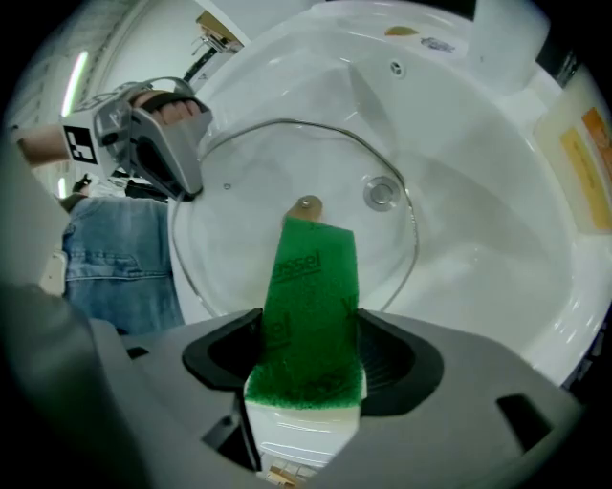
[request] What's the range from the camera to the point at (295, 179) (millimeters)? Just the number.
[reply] 231
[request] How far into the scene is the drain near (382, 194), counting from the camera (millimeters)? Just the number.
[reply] 210
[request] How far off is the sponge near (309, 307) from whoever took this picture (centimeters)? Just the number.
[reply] 9.1
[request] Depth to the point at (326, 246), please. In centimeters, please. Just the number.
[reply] 11.4
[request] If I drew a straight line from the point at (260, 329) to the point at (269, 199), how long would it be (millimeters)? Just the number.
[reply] 199
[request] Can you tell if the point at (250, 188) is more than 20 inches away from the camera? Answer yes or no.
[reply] no
